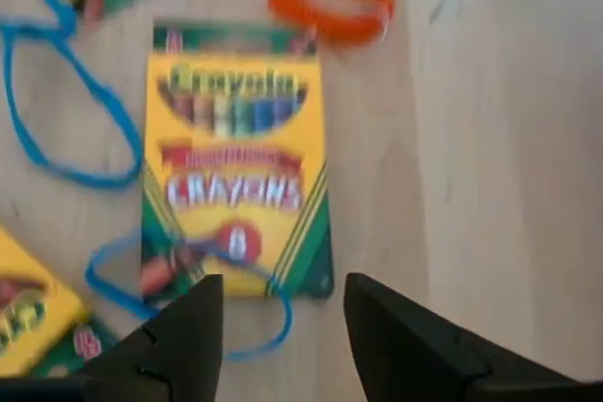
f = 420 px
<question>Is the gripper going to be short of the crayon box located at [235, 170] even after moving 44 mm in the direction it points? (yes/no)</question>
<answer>Yes</answer>
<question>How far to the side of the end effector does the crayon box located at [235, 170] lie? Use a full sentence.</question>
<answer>I need to move sideways to line up with the crayon box located at [235, 170], and the move is 13 mm left.</answer>
